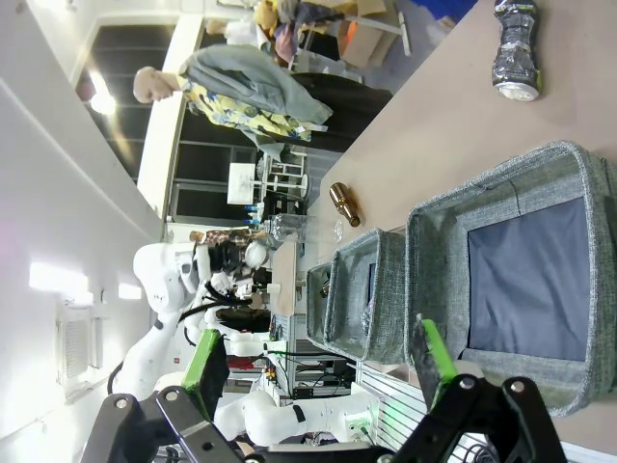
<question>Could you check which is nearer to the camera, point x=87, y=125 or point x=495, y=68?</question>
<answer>point x=495, y=68</answer>
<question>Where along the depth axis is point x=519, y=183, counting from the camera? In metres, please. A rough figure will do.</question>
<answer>about 0.3 m</answer>
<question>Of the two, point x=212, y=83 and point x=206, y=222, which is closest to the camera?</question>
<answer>point x=212, y=83</answer>
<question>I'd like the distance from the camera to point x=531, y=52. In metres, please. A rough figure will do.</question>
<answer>about 0.3 m</answer>
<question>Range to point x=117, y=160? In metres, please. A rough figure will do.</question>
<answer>about 3.4 m</answer>
